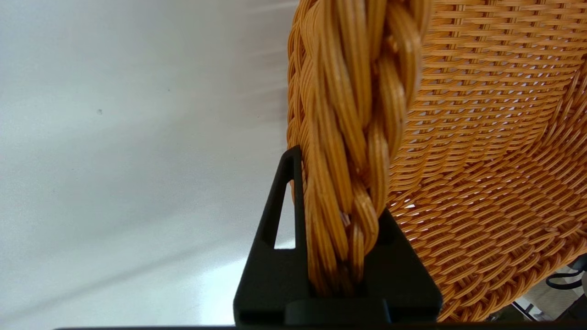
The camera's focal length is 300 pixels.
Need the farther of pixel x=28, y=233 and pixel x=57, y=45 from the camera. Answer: pixel x=28, y=233
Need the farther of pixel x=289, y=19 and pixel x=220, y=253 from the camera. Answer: pixel x=220, y=253
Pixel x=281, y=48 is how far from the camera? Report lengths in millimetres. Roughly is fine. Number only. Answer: 168
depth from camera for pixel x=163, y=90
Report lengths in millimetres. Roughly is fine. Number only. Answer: 153
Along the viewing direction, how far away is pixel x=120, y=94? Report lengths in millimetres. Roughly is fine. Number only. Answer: 146
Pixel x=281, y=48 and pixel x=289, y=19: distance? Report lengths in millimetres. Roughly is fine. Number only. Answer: 16
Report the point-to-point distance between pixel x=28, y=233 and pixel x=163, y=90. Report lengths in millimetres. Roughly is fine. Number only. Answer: 112
